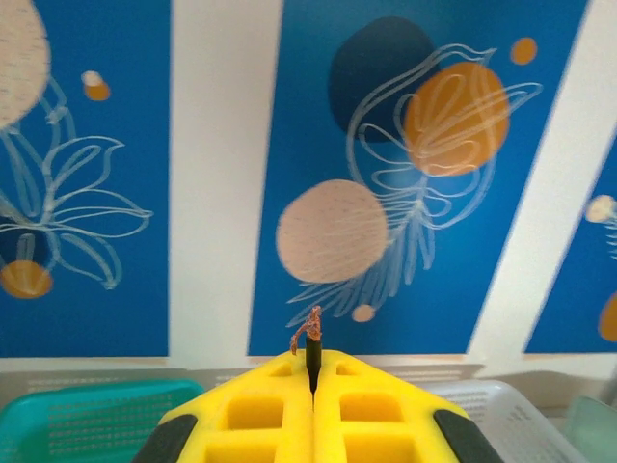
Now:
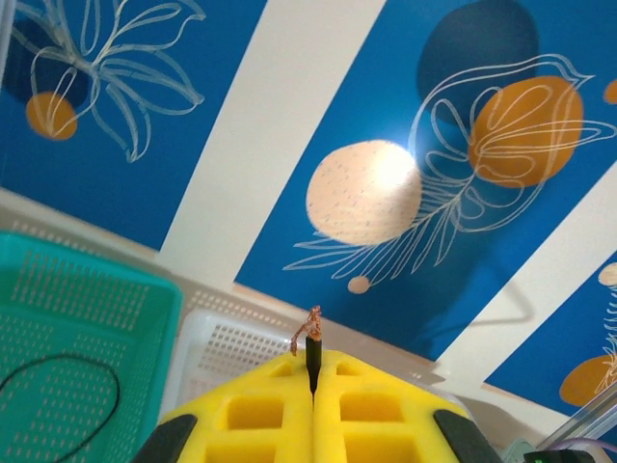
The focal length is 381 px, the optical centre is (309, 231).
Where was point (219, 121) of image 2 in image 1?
[173, 224]
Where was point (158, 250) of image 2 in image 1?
[167, 355]
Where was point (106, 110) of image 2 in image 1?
[70, 255]
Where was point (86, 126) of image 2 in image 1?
[59, 275]
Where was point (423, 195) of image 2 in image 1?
[386, 212]
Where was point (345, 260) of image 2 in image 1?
[341, 297]
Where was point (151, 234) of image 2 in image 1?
[156, 344]
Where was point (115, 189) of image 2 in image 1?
[106, 318]
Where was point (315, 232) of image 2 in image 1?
[302, 284]
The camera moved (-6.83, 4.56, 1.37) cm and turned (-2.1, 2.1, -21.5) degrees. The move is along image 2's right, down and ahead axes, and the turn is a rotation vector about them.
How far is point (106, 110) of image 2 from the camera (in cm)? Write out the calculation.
Same point in image 1: (70, 255)
Lens distortion: small
With the camera's turn undone = (70, 255) rotated by (2.1, -2.1, 21.5) degrees = (60, 148)
Shift in x = 60 - 106 = -46 px
Pixels from centre = 60 - 309 = -249 px
Depth = (focal length * move right - pixels from centre * move ahead) / shift = (381 * (-6.83) - (-249) * 1.37) / (-46) = (-2602.23 - (-341.13)) / (-46) = -2261.1 / (-46) = 49.2 cm
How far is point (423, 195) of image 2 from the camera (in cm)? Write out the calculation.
Same point in image 1: (386, 212)
Lens distortion: small
With the camera's turn undone = (386, 212) rotated by (2.1, -2.1, 21.5) degrees = (376, 225)
Shift in x = 376 - 423 = -47 px
Pixels from centre = 376 - 309 = 67 px
Depth = (focal length * move right - pixels from centre * move ahead) / shift = (381 * (-6.83) - 67 * 1.37) / (-47) = (-2602.23 - 91.79) / (-47) = -2694.02 / (-47) = 57.3 cm
